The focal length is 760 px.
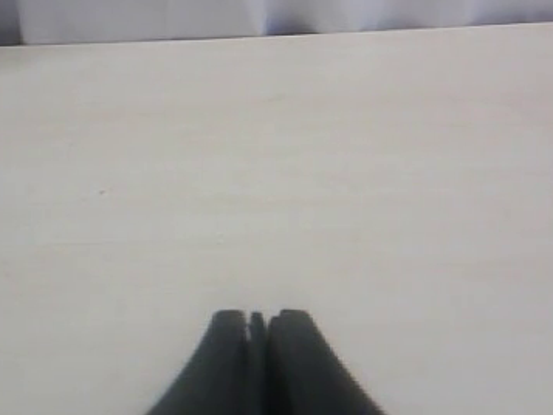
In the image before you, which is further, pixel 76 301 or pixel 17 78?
pixel 17 78

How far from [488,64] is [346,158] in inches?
7.44

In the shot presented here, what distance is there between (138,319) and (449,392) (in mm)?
173

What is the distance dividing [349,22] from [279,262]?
1.042ft

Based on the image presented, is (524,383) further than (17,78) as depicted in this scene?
No

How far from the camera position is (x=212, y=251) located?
0.47m

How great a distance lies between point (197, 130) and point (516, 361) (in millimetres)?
298

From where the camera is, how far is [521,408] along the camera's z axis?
0.37 meters

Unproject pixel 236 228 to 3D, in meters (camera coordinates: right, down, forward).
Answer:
(-0.026, 0.013, 0.489)

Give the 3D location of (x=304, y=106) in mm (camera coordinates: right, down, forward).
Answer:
(22, -81, 609)

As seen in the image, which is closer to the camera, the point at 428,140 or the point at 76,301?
the point at 76,301

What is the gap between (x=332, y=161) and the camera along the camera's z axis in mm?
544

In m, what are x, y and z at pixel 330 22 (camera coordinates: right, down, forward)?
(0.050, -0.170, 0.697)

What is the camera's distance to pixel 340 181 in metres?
0.53

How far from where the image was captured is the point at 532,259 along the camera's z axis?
1.496 feet

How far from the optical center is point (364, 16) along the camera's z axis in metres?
0.70

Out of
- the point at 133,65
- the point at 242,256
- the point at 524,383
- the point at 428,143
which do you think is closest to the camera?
the point at 524,383

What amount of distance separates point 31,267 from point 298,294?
165mm

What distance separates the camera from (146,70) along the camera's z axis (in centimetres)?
66.6

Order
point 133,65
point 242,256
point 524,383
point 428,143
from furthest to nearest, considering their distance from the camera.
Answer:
point 133,65, point 428,143, point 242,256, point 524,383

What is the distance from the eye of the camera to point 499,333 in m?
0.41

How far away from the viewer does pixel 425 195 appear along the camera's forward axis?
1.668 ft

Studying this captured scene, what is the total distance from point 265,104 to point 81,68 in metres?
0.18
